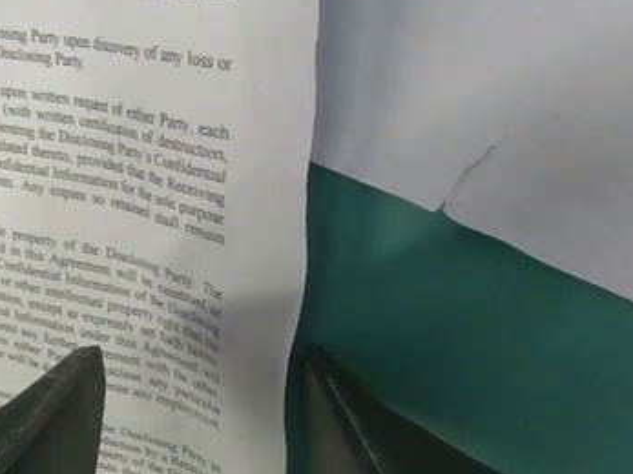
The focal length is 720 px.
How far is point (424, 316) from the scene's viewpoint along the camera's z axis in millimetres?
140

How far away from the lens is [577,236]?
4.98 inches

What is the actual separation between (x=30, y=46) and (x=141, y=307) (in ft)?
0.22

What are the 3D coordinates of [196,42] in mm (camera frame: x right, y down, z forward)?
(-24, -38, 141)

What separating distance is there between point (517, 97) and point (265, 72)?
4.6cm

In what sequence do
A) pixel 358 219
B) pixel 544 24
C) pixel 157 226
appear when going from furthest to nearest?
pixel 157 226, pixel 358 219, pixel 544 24

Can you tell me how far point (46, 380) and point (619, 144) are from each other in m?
0.10

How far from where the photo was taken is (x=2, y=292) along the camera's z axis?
17.8cm

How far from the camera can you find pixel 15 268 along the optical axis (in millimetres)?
175

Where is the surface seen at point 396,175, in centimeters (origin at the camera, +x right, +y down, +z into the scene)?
(1.4, -1.1, 13.4)

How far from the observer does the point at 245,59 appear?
0.453 ft

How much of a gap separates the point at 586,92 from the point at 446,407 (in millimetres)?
64

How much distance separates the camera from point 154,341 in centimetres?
17.0

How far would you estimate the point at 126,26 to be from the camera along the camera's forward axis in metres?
0.15

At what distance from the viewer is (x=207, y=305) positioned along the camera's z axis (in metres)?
0.16

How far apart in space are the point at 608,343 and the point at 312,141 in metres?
0.06

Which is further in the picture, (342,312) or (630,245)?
(342,312)

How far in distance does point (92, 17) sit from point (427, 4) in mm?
72

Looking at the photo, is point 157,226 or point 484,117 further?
point 157,226

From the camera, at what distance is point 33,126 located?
166 millimetres

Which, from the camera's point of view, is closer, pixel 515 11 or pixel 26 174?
pixel 515 11

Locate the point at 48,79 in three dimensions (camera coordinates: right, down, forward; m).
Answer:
(-0.062, -0.037, 0.162)

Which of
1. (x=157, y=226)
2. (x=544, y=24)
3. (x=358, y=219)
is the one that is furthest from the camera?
(x=157, y=226)
